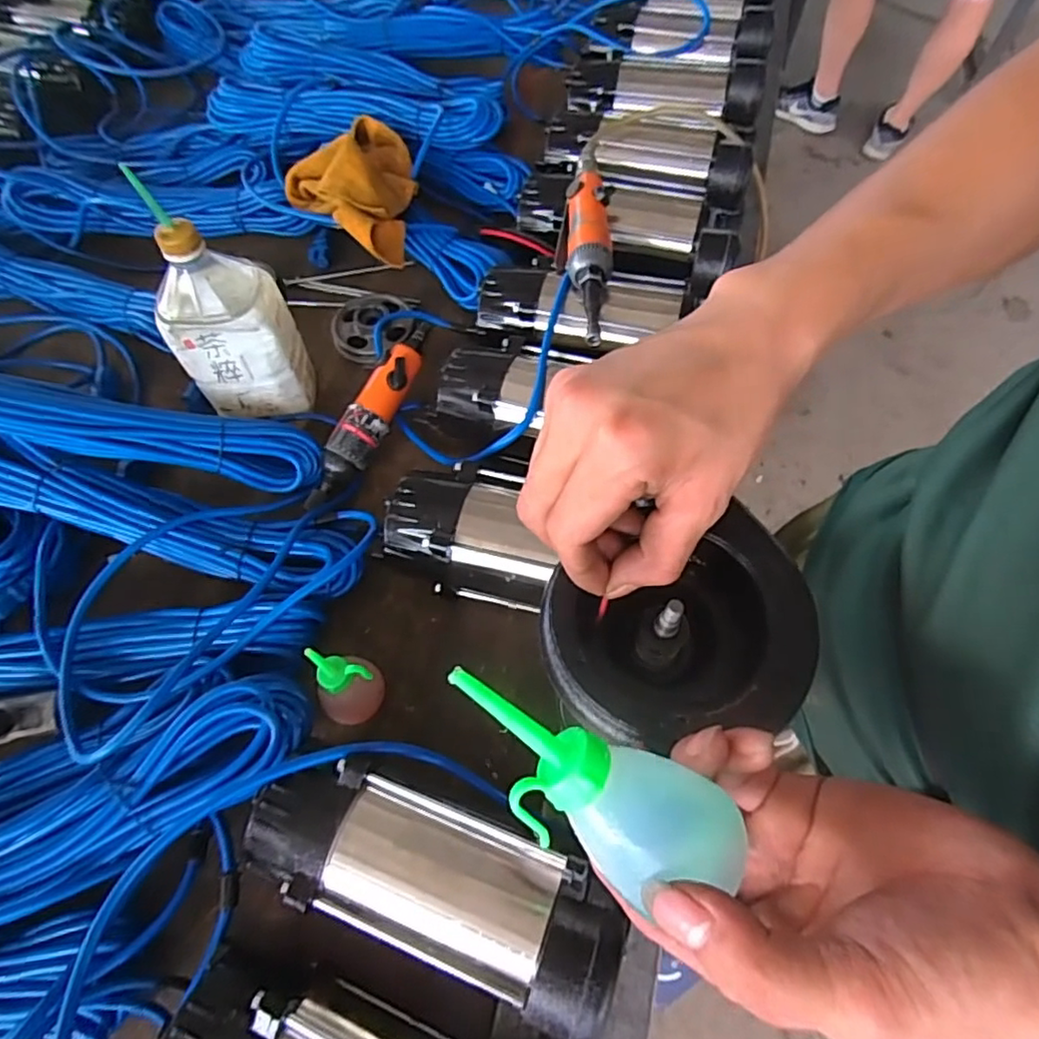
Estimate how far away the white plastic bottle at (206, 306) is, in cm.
52.8
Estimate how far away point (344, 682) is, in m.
0.44
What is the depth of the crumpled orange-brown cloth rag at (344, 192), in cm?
69.0
